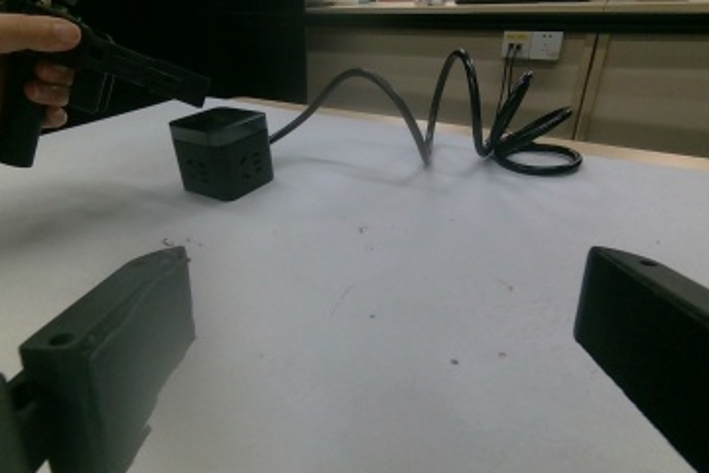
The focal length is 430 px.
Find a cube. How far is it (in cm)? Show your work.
Pixel: (221, 152)
Edge pixels: (178, 162), (269, 144)
Apparent size = √((269 - 178)² + (162 - 144)²) = 93 px
Real size ≈ 7.4 cm
Distance = focal length · real size / apparent size = 430 · 7.4 / 93 = 34.2 cm
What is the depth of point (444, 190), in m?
0.34
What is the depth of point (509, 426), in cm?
16.0
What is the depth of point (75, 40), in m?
0.26
